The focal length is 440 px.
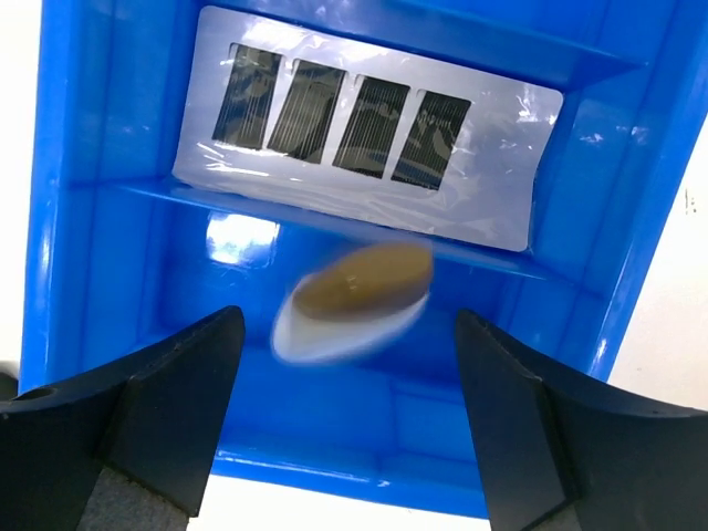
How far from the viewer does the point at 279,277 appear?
0.221 m

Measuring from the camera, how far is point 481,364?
11.6 centimetres

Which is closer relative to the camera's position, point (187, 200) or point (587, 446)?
point (587, 446)

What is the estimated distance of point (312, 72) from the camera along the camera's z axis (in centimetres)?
19.7

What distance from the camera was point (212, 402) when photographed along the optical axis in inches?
4.79

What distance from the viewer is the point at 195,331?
11.7 centimetres

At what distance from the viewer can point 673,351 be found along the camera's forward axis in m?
0.241

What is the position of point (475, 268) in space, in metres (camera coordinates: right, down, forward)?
(0.057, 0.003, 0.223)

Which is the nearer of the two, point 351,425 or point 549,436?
point 549,436

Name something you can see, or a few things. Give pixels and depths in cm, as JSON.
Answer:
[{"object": "tray", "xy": [100, 278], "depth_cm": 16.1}, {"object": "sponge", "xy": [352, 302], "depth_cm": 16.6}]

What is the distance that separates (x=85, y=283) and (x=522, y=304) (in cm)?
18.3

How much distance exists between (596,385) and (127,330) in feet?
0.603

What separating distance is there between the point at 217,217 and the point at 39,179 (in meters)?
0.087

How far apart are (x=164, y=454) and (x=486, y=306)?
0.173 m

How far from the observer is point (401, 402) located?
0.689 ft

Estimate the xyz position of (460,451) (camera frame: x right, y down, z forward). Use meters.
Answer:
(0.041, 0.080, 0.183)

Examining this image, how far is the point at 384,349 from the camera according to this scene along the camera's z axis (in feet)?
0.755
